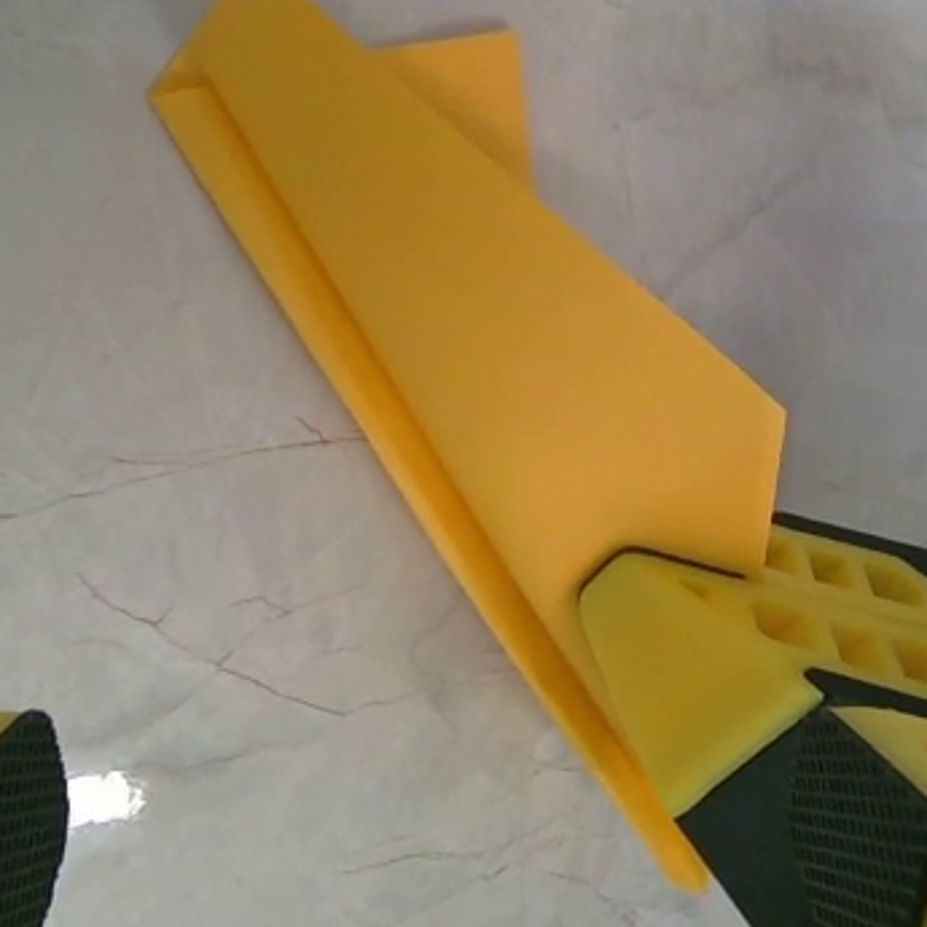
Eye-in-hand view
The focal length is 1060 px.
Is the separation between the folded paper located at column 487, row 366 and the tool tip below 4 cm?

No.

